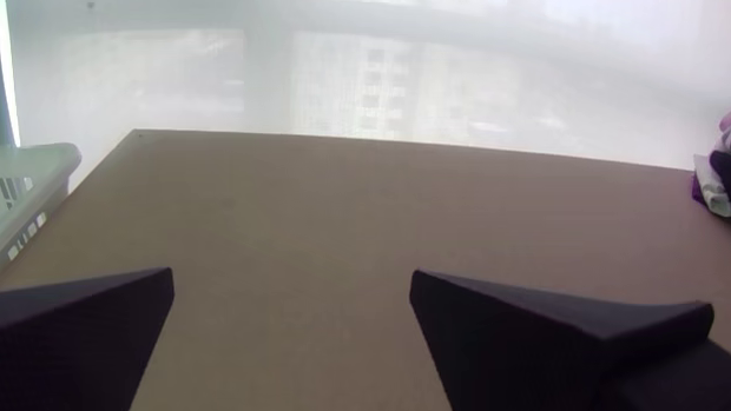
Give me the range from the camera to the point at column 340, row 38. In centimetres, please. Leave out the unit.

63.7

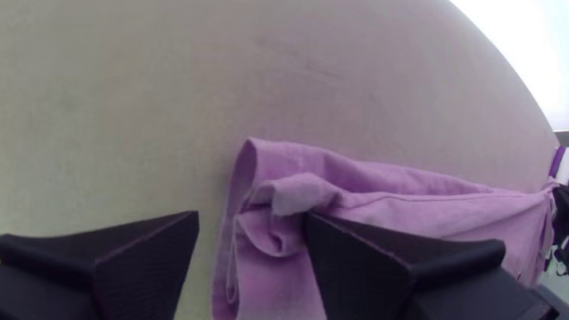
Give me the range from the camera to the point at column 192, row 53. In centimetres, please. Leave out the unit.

12.1

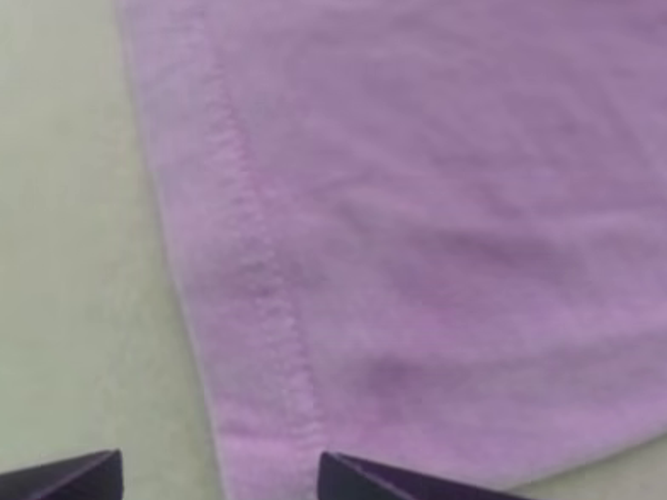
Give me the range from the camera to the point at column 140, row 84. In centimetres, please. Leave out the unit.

14.7

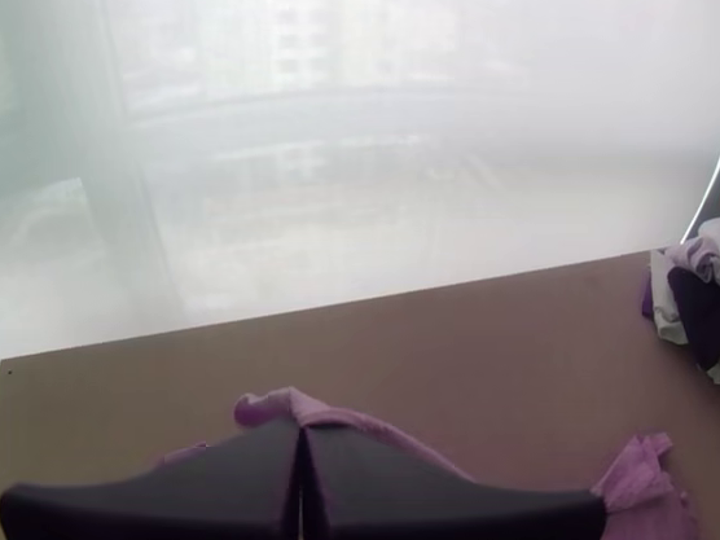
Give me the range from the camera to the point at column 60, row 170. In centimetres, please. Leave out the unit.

49.4

